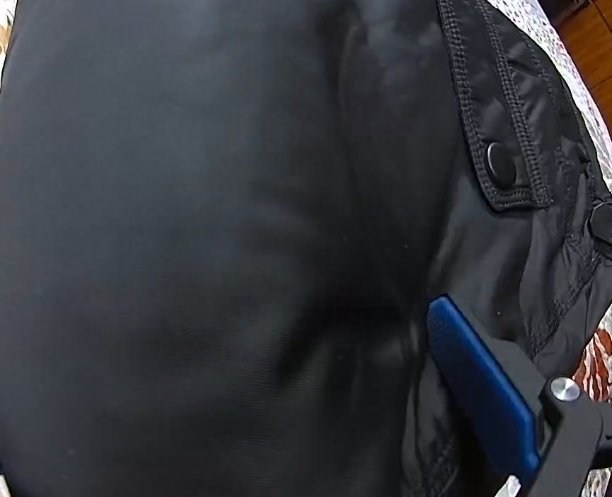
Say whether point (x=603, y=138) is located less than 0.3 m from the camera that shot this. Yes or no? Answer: No.
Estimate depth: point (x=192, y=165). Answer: I'd say 7 cm.
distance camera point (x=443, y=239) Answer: The depth is 12 cm.
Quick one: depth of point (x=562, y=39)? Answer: Roughly 150 cm from the viewpoint.
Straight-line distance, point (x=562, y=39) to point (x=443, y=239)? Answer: approx 195 cm
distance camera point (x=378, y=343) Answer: 10 cm, roughly.
